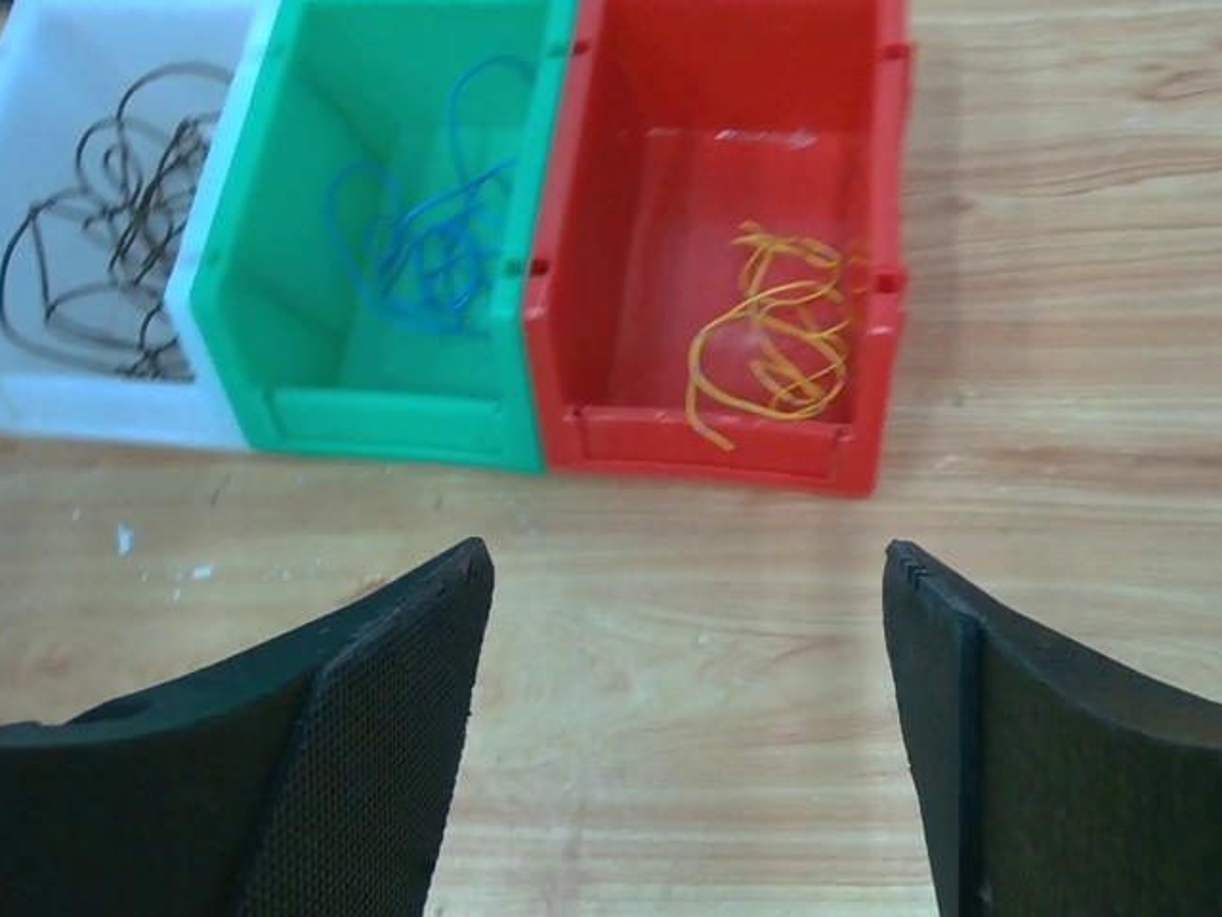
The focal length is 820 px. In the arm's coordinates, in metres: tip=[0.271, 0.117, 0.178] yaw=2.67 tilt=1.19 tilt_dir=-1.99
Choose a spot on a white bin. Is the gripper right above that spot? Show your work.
White bin: at (73, 363)
Going straight down, the gripper lands at: (760, 646)
Error right in the image ≈ -0.290 m
Error up in the image ≈ 0.117 m
Image right, in the arm's axes = (cos(yaw), sin(yaw)) = (cos(2.67), sin(2.67)) = (-0.891, 0.454)
Image up, in the arm's axes = (-sin(yaw), cos(yaw)) = (-0.454, -0.891)
Move = error right · image right + error up · image up = -0.290 · (-0.891, 0.454) + 0.117 · (-0.454, -0.891) = (0.205, -0.236) m
Goal = tip + move = (0.271, 0.117) + (0.205, -0.236) = (0.476, -0.119) m
Distance to move = √(0.205² + (-0.236)²) = 0.313 m
Lined up (within 0.02 m)? 0.313 ≥ 0.02, so no
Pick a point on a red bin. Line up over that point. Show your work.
Red bin: at (715, 276)
Going straight down, the gripper lands at: (760, 646)
Error right in the image ≈ -0.016 m
Error up in the image ≈ 0.153 m
Image right, in the arm's axes = (cos(yaw), sin(yaw)) = (cos(2.67), sin(2.67)) = (-0.891, 0.454)
Image up, in the arm's axes = (-sin(yaw), cos(yaw)) = (-0.454, -0.891)
Move = error right · image right + error up · image up = -0.016 · (-0.891, 0.454) + 0.153 · (-0.454, -0.891) = (-0.055, -0.144) m
Goal = tip + move = (0.271, 0.117) + (-0.055, -0.144) = (0.216, -0.027) m
Distance to move = √((-0.055)² + (-0.144)²) = 0.154 m
Lined up before the move (within 0.02 m)? 0.154 ≥ 0.02, so no
